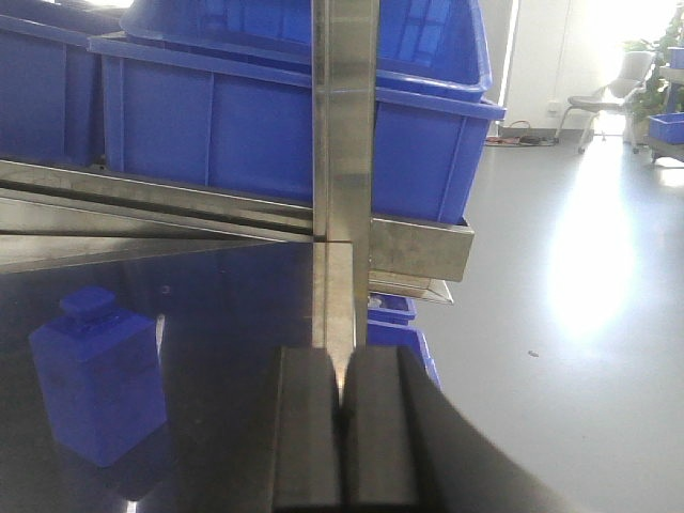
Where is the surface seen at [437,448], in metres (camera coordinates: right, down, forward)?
(0.014, 0.032, 0.080)

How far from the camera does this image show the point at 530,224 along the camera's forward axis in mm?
2713

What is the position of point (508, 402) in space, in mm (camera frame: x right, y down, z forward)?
(445, 441, 1426)

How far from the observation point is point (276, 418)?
0.300 feet

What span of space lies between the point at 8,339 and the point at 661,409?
1.52 metres

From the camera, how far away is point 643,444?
127.9cm

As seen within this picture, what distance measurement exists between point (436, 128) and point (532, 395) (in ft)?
3.56

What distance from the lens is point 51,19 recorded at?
0.74m

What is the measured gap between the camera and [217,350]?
38.9cm

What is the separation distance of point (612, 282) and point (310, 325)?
200.1cm

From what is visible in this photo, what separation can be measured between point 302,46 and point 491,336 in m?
1.21

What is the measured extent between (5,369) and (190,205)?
0.968 feet

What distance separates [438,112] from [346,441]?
0.56 metres

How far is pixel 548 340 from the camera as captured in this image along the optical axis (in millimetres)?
1711

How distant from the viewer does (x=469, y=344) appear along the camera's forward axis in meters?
1.69

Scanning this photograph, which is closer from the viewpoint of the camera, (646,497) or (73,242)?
(73,242)

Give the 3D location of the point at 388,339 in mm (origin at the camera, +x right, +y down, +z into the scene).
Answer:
(106, 231, 1207)

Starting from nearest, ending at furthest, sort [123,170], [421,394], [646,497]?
[421,394], [123,170], [646,497]

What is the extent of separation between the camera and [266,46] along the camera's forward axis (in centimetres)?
86.6

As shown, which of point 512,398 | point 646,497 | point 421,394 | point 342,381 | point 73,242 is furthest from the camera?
point 512,398

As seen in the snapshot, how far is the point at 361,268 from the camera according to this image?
0.59 metres

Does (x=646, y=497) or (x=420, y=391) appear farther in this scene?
(x=646, y=497)

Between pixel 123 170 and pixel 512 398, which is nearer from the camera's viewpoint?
pixel 123 170
